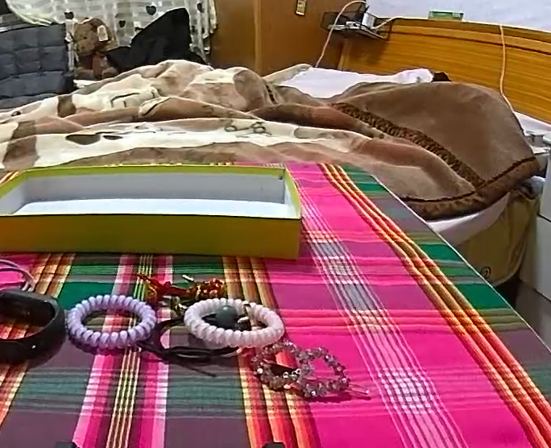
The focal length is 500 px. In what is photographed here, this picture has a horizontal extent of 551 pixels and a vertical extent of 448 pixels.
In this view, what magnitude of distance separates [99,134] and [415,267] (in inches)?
32.72

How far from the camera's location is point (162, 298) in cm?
31.1

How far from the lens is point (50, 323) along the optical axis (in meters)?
0.250

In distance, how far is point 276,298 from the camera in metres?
0.324

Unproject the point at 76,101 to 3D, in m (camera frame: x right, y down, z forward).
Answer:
(-0.592, -0.401, 1.427)

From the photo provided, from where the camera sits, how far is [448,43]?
5.438ft

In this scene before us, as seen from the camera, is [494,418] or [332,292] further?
[332,292]

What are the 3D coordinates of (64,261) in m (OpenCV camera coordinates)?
(-0.159, 0.025, 0.352)

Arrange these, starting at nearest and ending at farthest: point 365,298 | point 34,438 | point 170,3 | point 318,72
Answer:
point 34,438, point 365,298, point 318,72, point 170,3

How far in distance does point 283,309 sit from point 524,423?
0.536ft

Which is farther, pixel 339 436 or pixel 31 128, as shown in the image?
pixel 31 128

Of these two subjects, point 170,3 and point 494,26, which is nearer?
point 494,26

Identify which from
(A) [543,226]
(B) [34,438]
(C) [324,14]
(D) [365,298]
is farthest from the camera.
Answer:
(C) [324,14]

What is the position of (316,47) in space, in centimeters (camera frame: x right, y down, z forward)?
(22.5, -84.4, 226.5)

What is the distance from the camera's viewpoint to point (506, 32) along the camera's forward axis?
139.4cm

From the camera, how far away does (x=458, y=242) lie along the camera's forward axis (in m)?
0.880

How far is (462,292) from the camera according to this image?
357 millimetres

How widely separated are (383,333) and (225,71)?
1524 millimetres

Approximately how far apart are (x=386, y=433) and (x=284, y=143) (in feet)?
2.880

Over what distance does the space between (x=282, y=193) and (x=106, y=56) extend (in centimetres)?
235.6

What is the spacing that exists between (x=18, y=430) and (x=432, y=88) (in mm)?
1099

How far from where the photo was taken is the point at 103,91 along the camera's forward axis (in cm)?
155.7

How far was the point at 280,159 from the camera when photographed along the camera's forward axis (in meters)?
0.917
